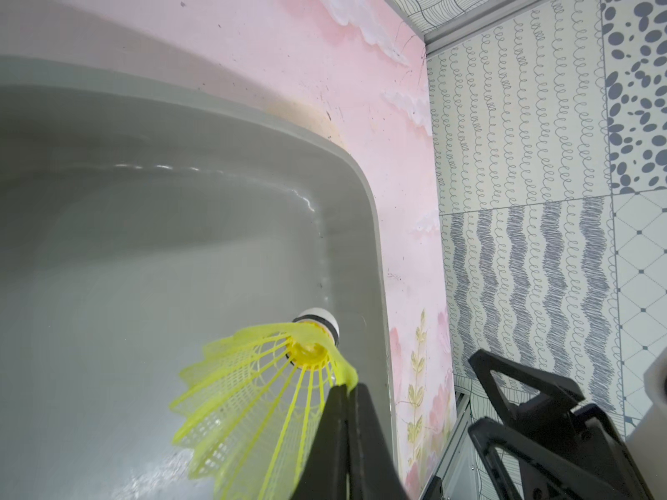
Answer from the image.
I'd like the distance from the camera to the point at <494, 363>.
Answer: 22.3 cm
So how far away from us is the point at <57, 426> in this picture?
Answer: 14.1 cm
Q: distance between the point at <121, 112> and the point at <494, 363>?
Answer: 28.2 cm
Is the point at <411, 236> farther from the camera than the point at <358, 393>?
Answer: yep
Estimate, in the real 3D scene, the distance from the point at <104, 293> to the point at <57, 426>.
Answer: 5.9 cm
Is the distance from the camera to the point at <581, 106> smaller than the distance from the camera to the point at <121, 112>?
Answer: nope
